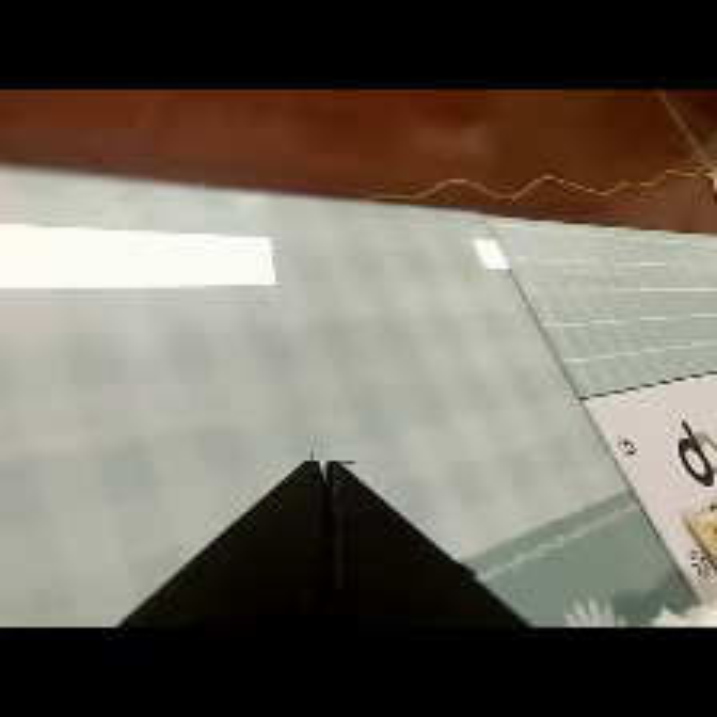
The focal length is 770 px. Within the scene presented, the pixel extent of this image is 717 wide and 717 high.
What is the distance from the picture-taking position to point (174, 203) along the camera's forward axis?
2.117ft

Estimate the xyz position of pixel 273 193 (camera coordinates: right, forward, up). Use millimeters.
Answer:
(-57, 731, 169)

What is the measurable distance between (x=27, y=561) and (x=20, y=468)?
5.8cm

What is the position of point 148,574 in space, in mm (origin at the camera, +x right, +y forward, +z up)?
(-117, 483, -128)

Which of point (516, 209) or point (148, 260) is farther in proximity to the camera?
point (516, 209)

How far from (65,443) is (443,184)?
22.98 inches

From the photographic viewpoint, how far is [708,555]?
0.807 m

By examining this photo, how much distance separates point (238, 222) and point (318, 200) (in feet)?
0.378

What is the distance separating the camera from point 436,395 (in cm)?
71.5

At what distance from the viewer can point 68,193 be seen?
0.586m

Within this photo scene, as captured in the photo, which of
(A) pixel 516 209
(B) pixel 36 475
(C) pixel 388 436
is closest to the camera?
(B) pixel 36 475

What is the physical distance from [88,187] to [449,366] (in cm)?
36.5

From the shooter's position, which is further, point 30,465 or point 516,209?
point 516,209

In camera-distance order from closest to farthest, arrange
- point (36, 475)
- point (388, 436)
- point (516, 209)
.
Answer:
point (36, 475)
point (388, 436)
point (516, 209)

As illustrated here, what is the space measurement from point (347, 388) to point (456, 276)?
0.241 metres

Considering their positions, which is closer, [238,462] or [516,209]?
[238,462]

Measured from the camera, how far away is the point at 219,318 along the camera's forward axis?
61.6 centimetres

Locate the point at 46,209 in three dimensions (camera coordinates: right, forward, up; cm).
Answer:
(-21.2, 56.6, 11.9)

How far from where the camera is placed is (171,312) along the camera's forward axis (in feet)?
1.942

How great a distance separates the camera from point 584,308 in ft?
3.105

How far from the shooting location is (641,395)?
2.973ft

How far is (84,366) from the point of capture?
0.528 meters

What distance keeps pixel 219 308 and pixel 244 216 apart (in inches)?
4.45
